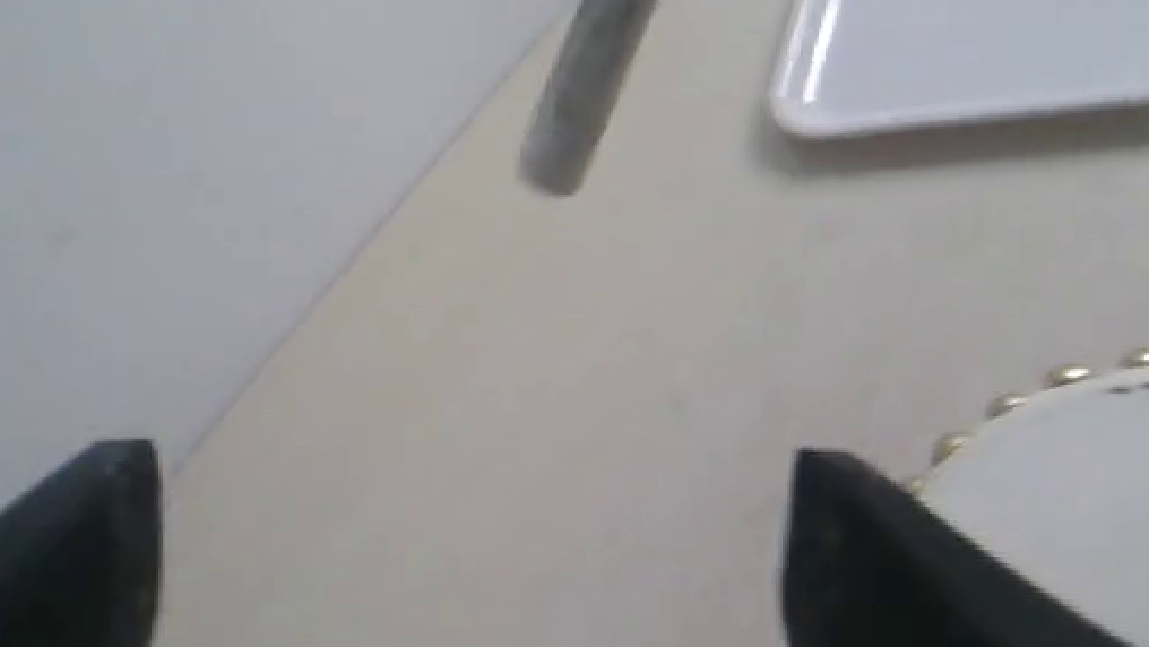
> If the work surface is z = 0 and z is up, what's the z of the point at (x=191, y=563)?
It's 0.0 cm up.
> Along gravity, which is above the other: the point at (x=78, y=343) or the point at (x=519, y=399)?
It's the point at (x=78, y=343).
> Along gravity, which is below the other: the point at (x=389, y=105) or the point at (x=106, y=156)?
It's the point at (x=389, y=105).
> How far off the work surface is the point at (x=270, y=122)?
Its height is 9.0 cm.
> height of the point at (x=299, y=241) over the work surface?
Its height is 3.4 cm.
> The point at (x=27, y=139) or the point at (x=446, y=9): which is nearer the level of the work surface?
The point at (x=446, y=9) is lower.
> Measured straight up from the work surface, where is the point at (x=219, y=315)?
Its height is 4.1 cm.
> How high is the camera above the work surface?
It's 34.1 cm up.
